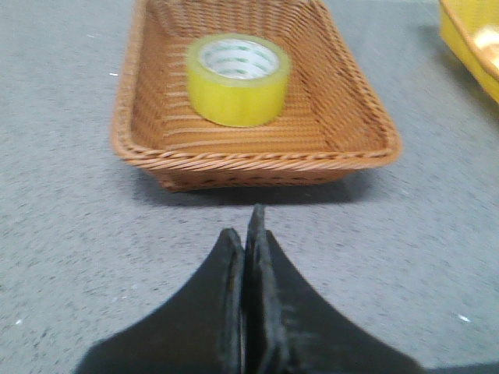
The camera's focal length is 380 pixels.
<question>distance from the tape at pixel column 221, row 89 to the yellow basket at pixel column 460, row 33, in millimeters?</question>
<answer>approx. 352 mm</answer>
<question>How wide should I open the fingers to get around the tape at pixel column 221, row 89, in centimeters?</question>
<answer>approx. 10.2 cm</answer>
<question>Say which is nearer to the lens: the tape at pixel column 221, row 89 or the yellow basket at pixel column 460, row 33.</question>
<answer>the tape</answer>
